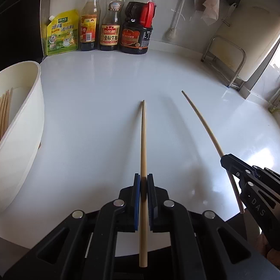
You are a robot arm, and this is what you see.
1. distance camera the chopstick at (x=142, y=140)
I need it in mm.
Seen from the camera, the chopstick at (x=142, y=140) lies at a depth of 158 mm.
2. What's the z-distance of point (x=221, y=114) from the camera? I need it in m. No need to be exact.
The depth of point (x=221, y=114) is 0.27 m.
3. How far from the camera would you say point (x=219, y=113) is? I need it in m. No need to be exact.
Point (x=219, y=113) has a depth from the camera of 0.27 m.
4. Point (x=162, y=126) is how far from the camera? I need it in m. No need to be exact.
Seen from the camera, point (x=162, y=126) lies at a depth of 0.21 m.
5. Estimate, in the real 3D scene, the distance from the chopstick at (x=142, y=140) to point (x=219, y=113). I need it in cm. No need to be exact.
The segment joining the chopstick at (x=142, y=140) and point (x=219, y=113) has a length of 23 cm.
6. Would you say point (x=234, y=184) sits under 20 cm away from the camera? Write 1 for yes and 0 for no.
1
